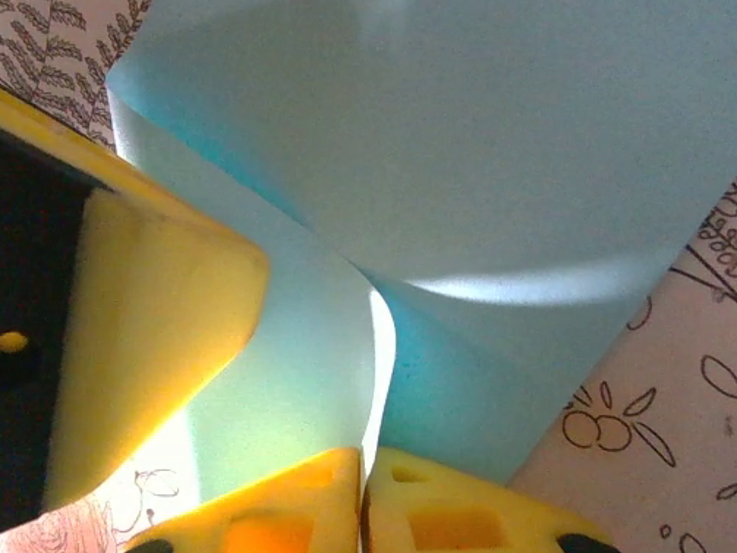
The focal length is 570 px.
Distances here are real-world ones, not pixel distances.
**Question:** distance the point at (371, 495) and the point at (589, 112)
Answer in a sentence.
**Answer:** The distance from the point at (371, 495) to the point at (589, 112) is 5.8 cm.

**Question:** The point at (501, 272) from the point at (658, 481), distance? Answer in a sentence.
**Answer:** The estimated distance from the point at (658, 481) to the point at (501, 272) is 3.5 cm.

**Question:** If you stretched a string from the point at (687, 280) straight to the point at (415, 192), how long would it be? Answer in a sentence.
**Answer:** A straight line from the point at (687, 280) to the point at (415, 192) would be 3.9 cm long.

**Question:** Please tell me the depth of the point at (466, 11) as seen from the camera. Answer in a sentence.
**Answer:** The distance between the lens and the point at (466, 11) is 8.1 cm.

**Question:** The point at (658, 481) is less than 20 cm from camera, true? (Y/N)
**Answer:** Y

